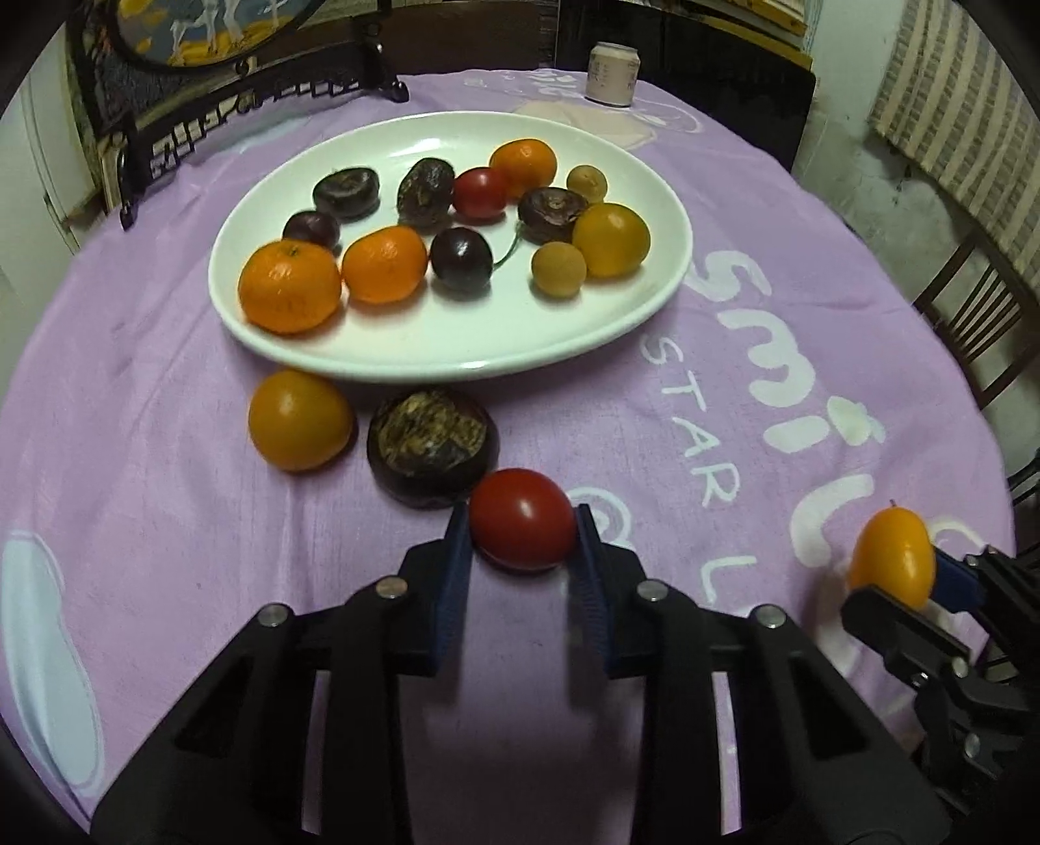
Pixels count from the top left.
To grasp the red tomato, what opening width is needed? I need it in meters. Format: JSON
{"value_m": 0.030}

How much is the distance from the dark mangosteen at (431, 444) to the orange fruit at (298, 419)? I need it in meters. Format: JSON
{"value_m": 0.044}

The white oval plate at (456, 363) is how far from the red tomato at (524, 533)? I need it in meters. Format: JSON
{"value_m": 0.053}

